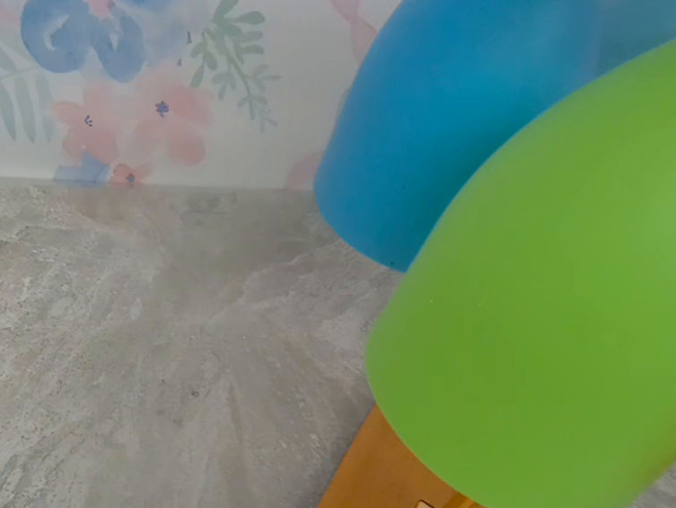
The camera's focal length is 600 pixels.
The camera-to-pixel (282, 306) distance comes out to 48 cm.
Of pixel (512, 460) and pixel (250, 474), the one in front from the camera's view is pixel (512, 460).
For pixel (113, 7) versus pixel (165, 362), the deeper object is pixel (113, 7).
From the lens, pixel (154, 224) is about 51 cm away.
